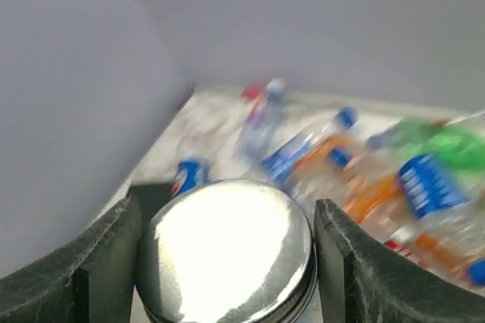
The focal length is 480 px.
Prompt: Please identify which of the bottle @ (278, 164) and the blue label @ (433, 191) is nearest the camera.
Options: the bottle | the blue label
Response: the blue label

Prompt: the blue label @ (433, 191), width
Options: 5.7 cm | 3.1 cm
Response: 5.7 cm

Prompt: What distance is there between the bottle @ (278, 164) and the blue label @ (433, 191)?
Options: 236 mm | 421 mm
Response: 236 mm

